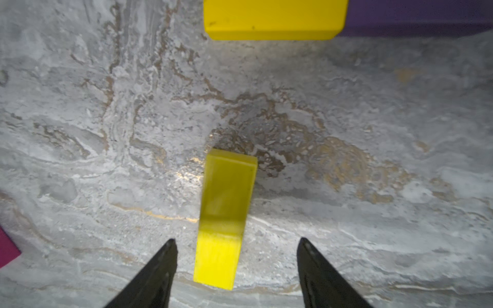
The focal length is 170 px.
> Give the straight-line distance between the purple block at pixel column 375, row 17 and the tool tip. A rough figure will do.
5 inches
> How far off is the yellow block at pixel column 230, row 171 from whoever took this picture? A rough figure will do.
4 inches
> Which way, up or down in its own camera frame, should the end effector shift to point directly at the yellow block at pixel column 230, row 171?
up
